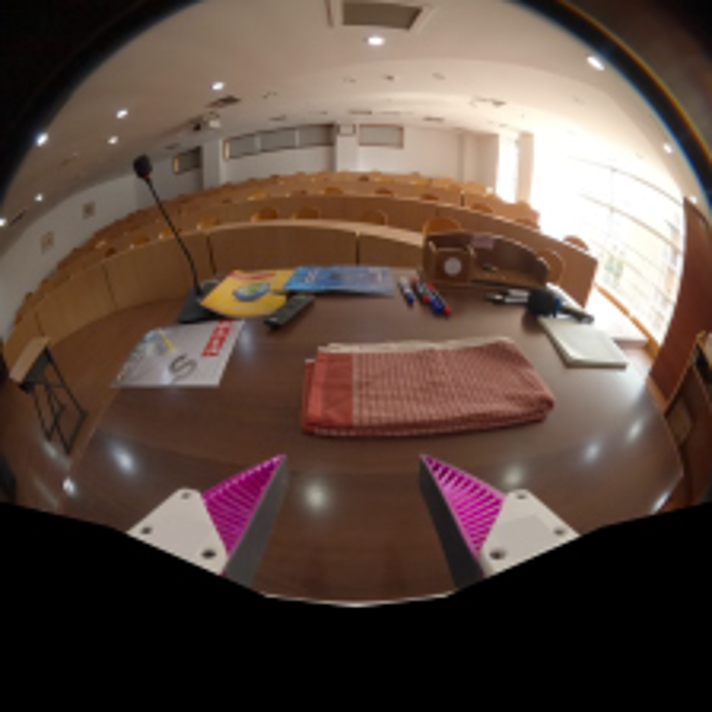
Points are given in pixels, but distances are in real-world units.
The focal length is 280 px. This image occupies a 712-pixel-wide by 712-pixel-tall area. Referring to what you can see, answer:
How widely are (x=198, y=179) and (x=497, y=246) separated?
838.3 cm

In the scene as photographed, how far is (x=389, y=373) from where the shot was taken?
0.422m

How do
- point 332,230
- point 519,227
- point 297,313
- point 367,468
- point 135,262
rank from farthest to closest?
point 135,262 → point 519,227 → point 332,230 → point 297,313 → point 367,468

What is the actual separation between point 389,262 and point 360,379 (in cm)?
158.9

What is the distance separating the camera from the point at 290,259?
2310mm

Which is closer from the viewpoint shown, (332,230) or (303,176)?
(332,230)

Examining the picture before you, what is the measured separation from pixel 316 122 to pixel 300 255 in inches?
219.03

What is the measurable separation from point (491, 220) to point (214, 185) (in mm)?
6976

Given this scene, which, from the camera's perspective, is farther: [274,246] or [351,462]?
[274,246]

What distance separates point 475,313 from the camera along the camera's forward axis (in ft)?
2.007

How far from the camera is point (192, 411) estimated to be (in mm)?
368

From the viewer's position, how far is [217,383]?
417 mm

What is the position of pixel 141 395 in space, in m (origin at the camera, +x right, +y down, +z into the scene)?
(-0.387, 0.074, 0.383)

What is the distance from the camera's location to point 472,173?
567.2cm

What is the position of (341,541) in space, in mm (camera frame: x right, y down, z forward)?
(-15, 191, 237)

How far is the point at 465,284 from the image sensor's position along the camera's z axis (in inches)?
28.11

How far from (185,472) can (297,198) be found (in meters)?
3.650

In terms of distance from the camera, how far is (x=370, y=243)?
1.860 meters

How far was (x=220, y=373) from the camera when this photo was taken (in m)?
0.436

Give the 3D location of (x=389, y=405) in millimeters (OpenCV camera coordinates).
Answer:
(44, 67, 367)

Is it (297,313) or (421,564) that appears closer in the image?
(421,564)

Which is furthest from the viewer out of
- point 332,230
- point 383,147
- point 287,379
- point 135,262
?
point 383,147

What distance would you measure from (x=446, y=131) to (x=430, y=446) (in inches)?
309.88
